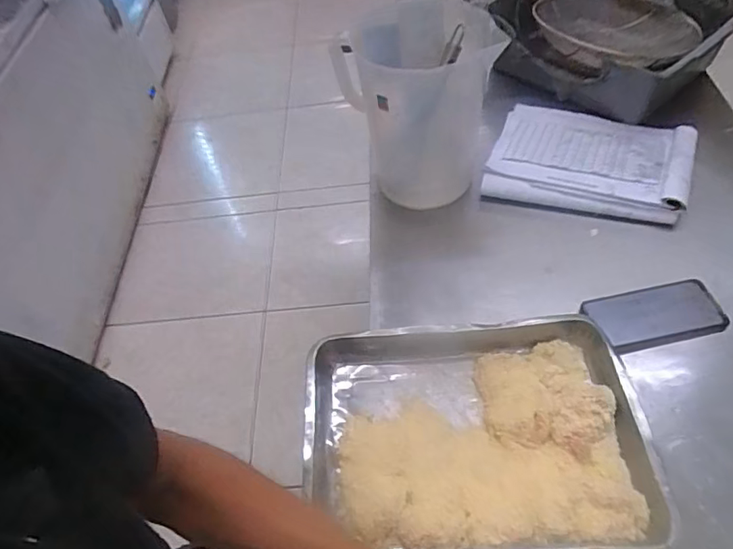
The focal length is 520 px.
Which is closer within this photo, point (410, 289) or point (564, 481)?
point (564, 481)

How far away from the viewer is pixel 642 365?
0.673 m

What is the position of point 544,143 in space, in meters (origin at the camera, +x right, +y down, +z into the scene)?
(0.321, -0.236, 0.938)

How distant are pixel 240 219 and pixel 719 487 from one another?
2.095m

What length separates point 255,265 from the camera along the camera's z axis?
2144 millimetres

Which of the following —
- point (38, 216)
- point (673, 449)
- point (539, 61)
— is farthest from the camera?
point (38, 216)

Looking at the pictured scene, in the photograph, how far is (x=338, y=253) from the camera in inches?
81.22

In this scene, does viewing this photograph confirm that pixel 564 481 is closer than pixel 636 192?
Yes

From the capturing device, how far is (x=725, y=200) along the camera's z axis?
819mm

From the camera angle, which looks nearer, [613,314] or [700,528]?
[700,528]

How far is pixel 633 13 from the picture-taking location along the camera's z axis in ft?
3.602

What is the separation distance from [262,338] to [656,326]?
4.622ft

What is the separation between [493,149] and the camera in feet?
3.027

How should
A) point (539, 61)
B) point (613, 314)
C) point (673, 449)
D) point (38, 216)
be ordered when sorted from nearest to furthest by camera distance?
point (673, 449) → point (613, 314) → point (539, 61) → point (38, 216)

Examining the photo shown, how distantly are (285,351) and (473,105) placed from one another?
120.5cm

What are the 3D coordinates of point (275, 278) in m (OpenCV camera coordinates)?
(-0.354, 0.014, 2.025)

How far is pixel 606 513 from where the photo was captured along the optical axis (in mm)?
554

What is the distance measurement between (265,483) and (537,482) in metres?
0.317

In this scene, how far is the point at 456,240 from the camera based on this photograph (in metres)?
0.852

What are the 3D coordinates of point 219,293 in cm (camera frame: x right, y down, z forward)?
(-58.2, 7.6, 205.8)

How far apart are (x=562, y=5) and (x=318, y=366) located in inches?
36.63

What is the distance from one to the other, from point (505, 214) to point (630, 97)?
354 millimetres

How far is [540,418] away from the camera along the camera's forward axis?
0.614 metres
